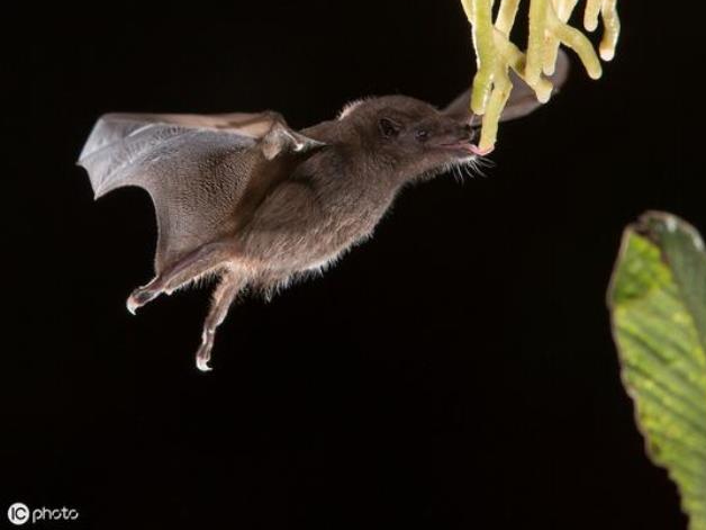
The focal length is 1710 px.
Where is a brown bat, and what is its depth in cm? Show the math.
Location: (274, 187)
Endpoints: (96, 197), (561, 82)
Size in pixels = sqrt((561 - 96)^2 + (197 - 82)^2) = 479 px
Real size ≈ 10.5 cm
Depth = focal length * real size / size in pixels = 1710 * 10.5 / 479 = 37.5 cm
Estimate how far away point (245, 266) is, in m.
0.37
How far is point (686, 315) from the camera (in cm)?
26.7
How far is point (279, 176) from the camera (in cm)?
36.9
